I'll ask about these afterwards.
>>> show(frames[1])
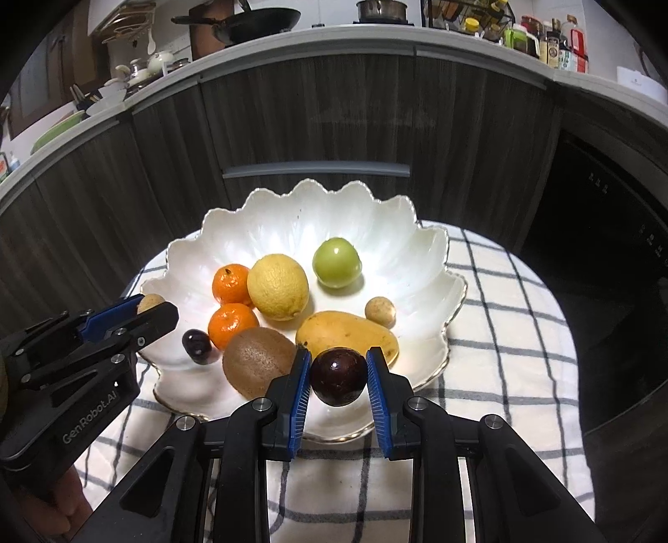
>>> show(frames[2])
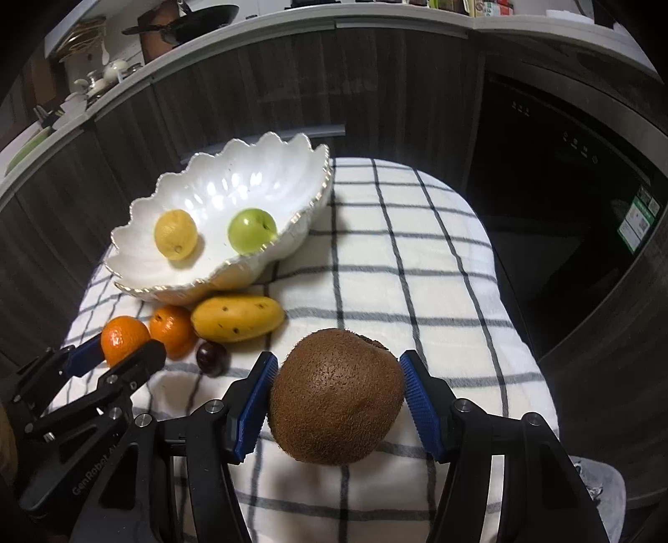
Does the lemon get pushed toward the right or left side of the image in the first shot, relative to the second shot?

right

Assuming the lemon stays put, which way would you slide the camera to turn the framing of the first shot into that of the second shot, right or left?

right

